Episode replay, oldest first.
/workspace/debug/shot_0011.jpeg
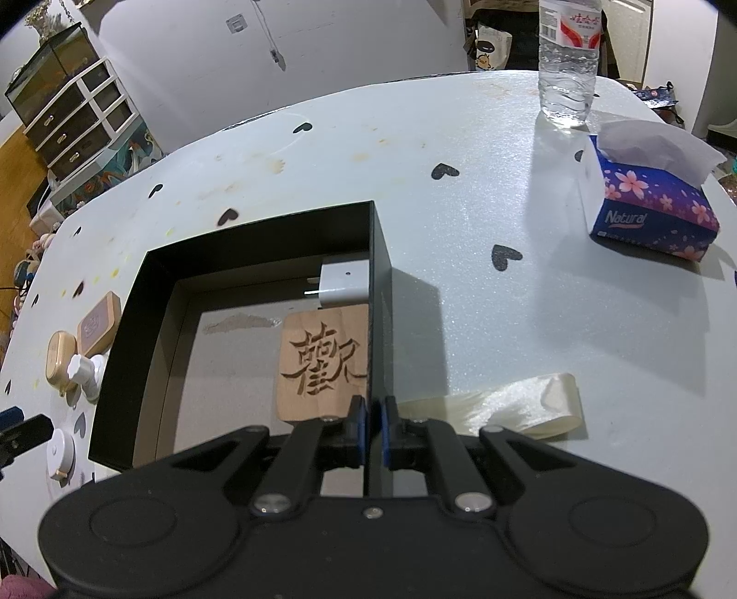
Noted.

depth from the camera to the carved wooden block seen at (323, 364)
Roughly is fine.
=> 21 centimetres
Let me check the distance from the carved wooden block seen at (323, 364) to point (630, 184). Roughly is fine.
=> 25 centimetres
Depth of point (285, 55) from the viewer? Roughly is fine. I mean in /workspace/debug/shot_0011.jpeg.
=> 79 centimetres
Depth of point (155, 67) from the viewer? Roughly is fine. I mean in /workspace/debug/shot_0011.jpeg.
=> 71 centimetres
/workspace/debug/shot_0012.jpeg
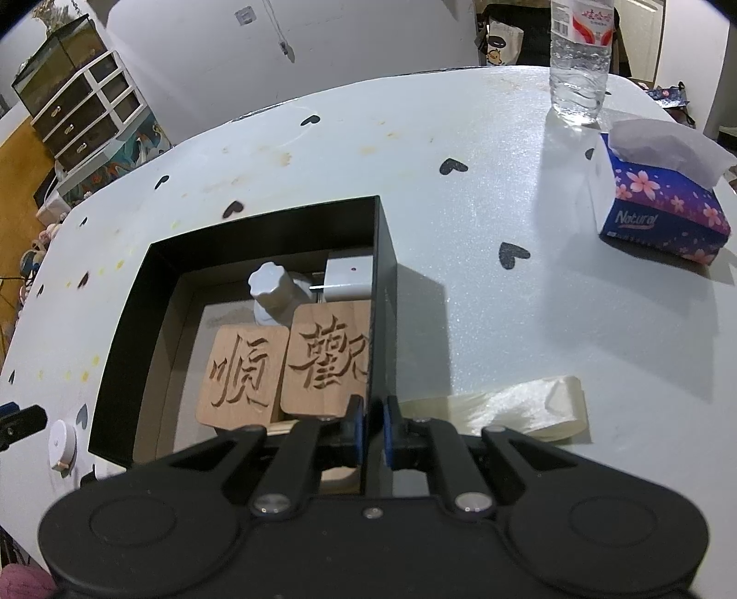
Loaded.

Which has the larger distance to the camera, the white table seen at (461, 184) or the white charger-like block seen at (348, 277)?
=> the white table
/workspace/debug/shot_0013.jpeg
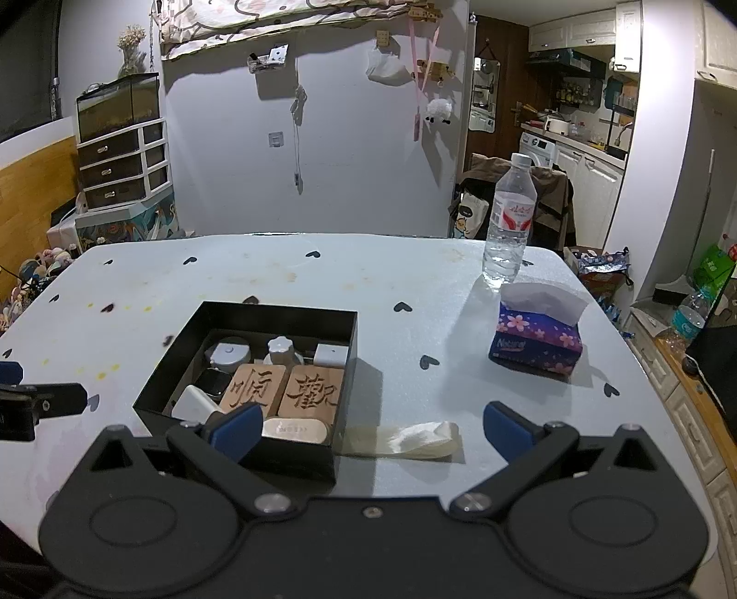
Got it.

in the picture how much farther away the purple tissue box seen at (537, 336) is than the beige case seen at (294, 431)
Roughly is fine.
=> 9 centimetres
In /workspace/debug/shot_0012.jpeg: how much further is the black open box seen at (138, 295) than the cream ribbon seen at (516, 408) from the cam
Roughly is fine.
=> 5 centimetres
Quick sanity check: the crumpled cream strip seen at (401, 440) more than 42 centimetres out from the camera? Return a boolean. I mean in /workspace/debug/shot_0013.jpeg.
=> false
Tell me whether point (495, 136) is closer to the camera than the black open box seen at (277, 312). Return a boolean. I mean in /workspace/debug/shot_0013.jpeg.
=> false
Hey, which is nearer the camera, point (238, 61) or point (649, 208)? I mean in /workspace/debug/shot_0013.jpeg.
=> point (238, 61)
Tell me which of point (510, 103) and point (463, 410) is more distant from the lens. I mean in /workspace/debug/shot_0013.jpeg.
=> point (510, 103)
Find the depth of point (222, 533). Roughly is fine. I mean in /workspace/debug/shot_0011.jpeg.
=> 4 centimetres
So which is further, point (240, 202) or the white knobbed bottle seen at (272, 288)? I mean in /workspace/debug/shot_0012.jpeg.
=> point (240, 202)
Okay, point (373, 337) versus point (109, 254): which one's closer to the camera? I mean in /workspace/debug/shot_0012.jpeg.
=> point (373, 337)
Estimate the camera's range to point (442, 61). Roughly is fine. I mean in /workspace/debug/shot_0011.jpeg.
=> 84 centimetres
